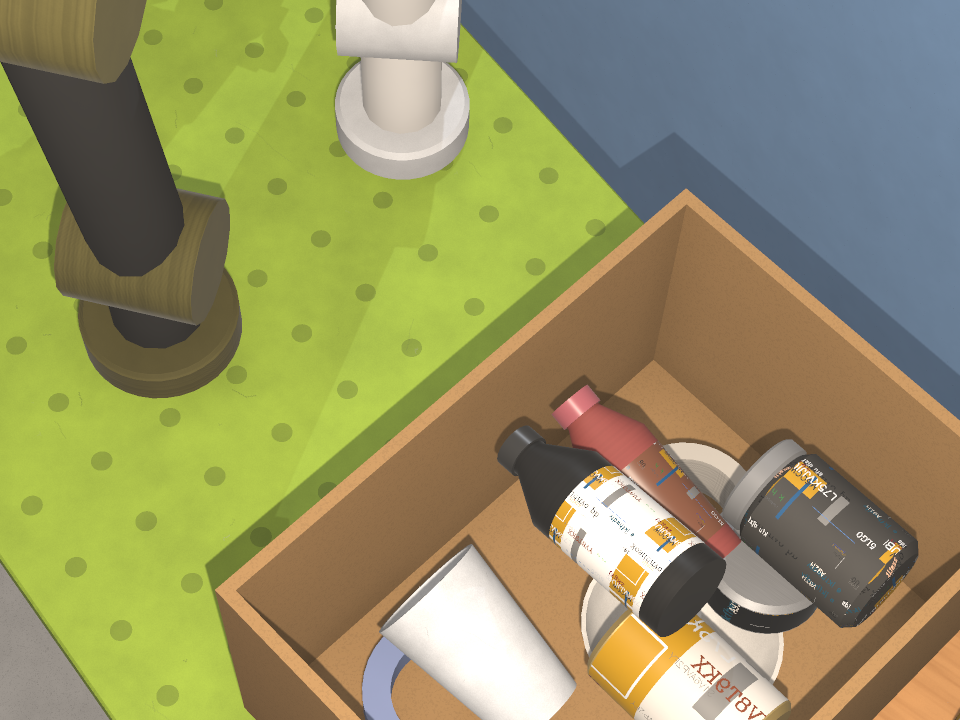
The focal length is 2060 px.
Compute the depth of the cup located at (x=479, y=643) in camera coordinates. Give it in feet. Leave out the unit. 4.3
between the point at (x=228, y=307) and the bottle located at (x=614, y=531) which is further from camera point at (x=228, y=307)
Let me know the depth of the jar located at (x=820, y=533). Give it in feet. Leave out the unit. 4.2
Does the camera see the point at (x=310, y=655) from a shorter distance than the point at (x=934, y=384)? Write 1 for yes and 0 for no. 1
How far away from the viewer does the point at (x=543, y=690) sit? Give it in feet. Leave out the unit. 4.3
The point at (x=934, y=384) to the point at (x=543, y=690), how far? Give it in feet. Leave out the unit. 2.6
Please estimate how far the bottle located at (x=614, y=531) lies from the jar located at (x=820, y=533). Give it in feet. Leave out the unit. 0.5
